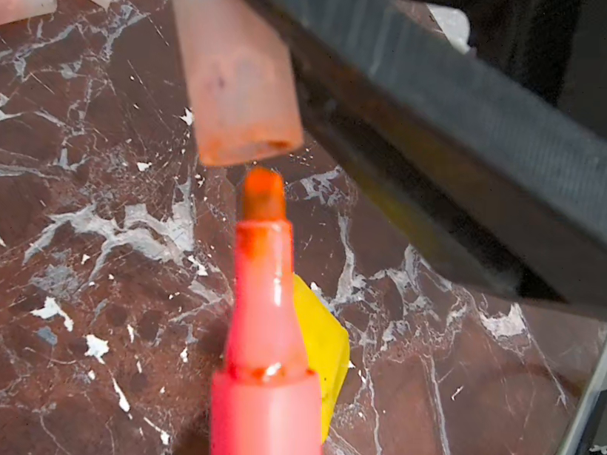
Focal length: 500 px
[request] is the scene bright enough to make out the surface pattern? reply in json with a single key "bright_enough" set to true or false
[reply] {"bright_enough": true}
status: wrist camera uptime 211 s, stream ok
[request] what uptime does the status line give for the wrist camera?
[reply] 211 s
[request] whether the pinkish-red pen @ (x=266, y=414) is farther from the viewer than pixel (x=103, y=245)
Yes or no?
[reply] no
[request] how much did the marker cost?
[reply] can't tell from the photo
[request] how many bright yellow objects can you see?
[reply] just one
